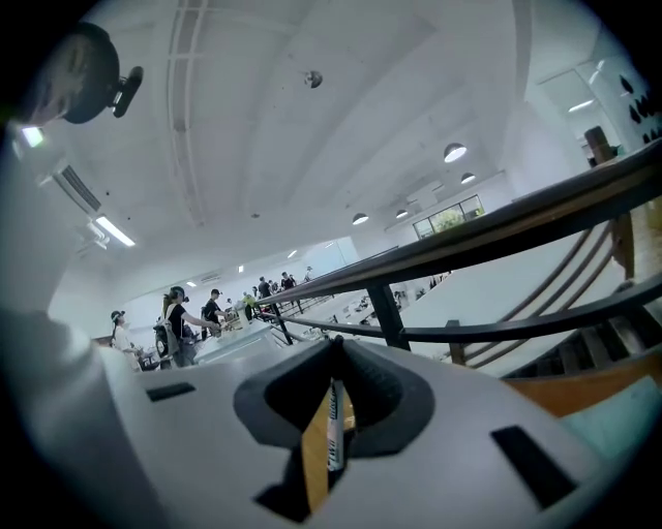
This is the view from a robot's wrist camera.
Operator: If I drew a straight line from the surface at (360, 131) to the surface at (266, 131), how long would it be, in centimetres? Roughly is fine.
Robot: about 193 centimetres
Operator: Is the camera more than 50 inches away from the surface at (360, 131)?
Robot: yes
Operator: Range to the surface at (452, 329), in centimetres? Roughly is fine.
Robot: about 30 centimetres
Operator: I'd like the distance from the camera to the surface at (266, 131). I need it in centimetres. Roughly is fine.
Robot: about 208 centimetres
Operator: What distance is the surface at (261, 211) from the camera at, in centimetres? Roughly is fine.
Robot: about 395 centimetres
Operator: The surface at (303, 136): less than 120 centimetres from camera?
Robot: no
